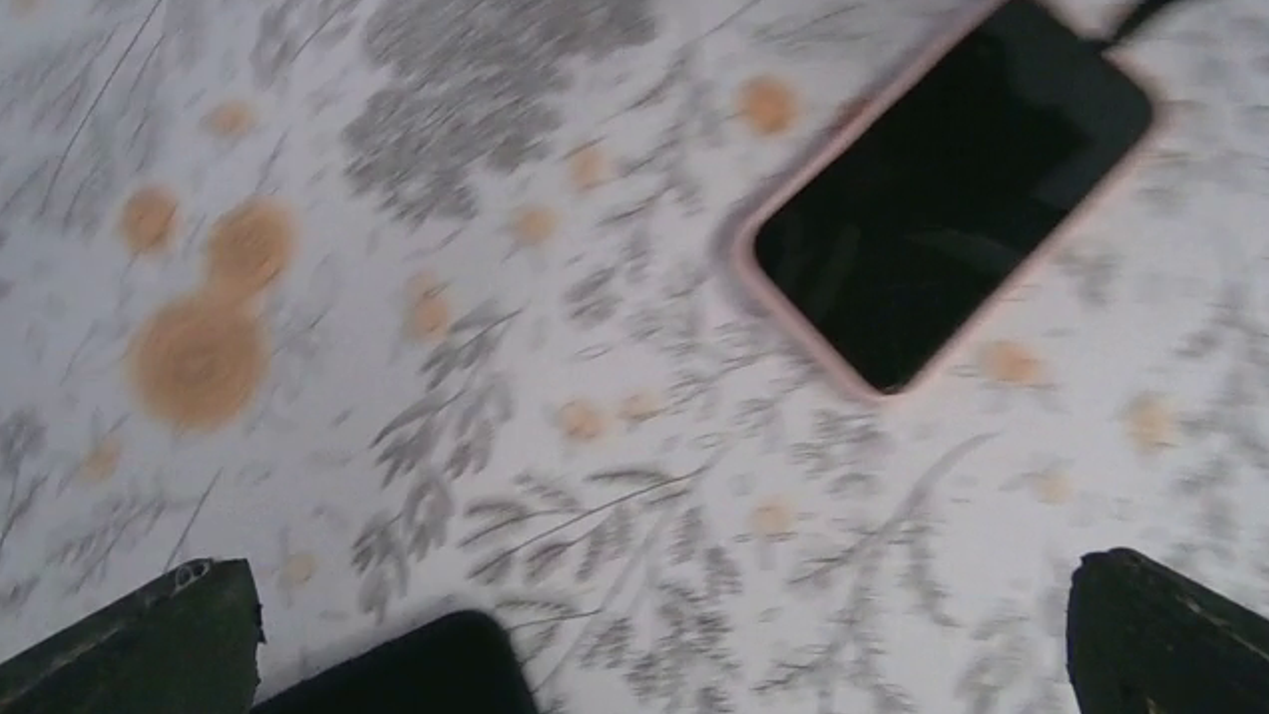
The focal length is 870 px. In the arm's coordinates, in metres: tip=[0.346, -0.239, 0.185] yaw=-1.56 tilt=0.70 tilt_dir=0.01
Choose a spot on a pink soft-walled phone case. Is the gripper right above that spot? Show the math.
Pink soft-walled phone case: pixel (777, 302)
Going straight down, the gripper lands at: (664, 552)
Gap right in the picture ≈ 0.038 m
Gap up in the picture ≈ 0.078 m
Picture right, in the arm's axes = (cos(yaw), sin(yaw)) = (cos(-1.56), sin(-1.56)) = (0.011, -1.000)
Picture up, in the arm's axes = (-sin(yaw), cos(yaw)) = (1.000, 0.011)
Move = gap right × picture right + gap up × picture up = 0.038 × (0.011, -1.000) + 0.078 × (1.000, 0.011) = (0.078, -0.037) m
Goal = tip + move = (0.346, -0.239) + (0.078, -0.037) = (0.424, -0.276) m
Distance to move = √(0.078² + (-0.037)²) = 0.086 m
Lined up (within 0.02 m)? 0.086 ≥ 0.02, so no
